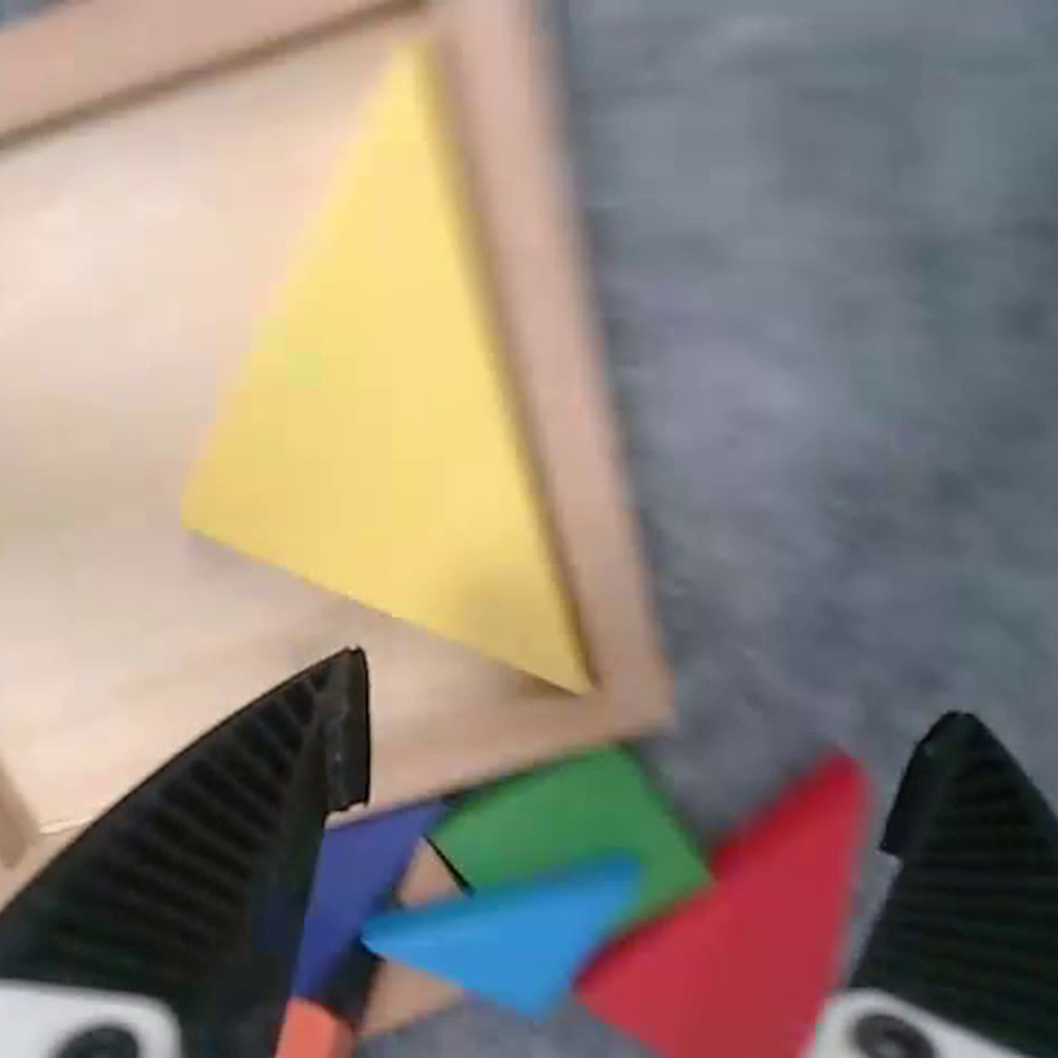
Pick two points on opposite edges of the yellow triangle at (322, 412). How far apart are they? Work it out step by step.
Real size: about 4.6 cm
Edge pixels: (202, 444), (501, 367)
Apparent size = sqrt((501 - 202)^2 + (444 - 367)^2) = 309 px
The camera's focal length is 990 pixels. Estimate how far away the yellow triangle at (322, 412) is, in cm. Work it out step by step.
Distance from the camera = focal length * real size / apparent size = 990 * 4.6 / 309 = 14.7 cm
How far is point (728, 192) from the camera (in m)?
0.140
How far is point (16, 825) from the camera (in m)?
0.169
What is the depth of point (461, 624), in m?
0.159
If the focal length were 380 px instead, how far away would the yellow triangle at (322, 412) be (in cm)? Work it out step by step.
Distance from the camera = focal length * real size / apparent size = 380 * 4.6 / 309 = 5.7 cm
